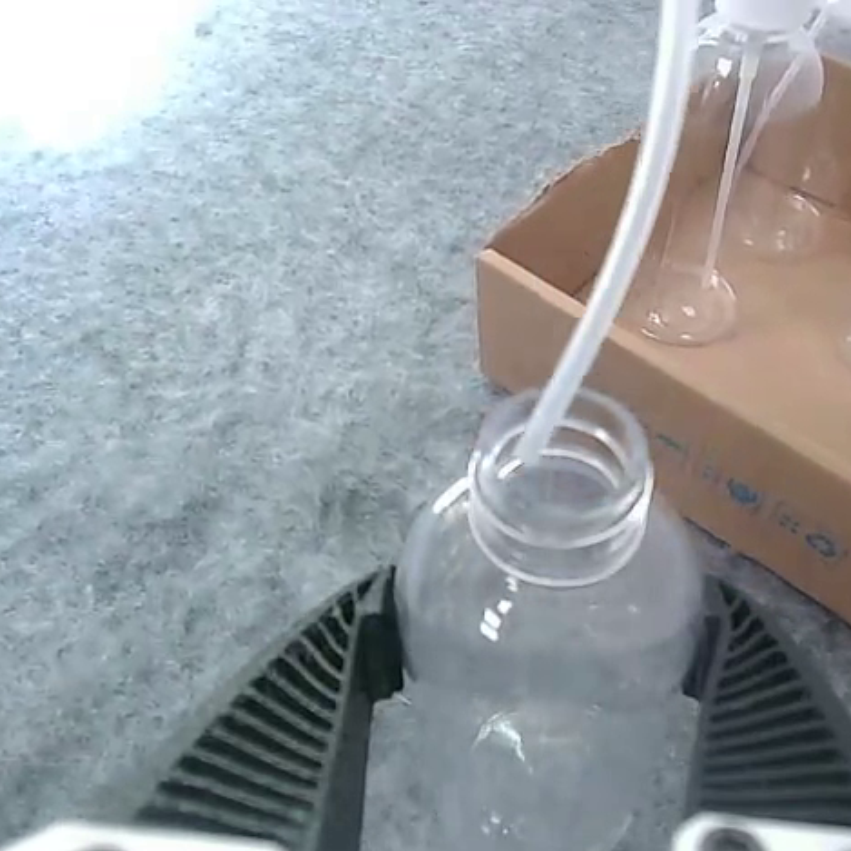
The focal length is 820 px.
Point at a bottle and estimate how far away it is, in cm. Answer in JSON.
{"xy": [550, 586], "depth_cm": 10.6}
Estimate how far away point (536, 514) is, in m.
0.101
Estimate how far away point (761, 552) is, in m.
0.228
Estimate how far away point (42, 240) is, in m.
0.307
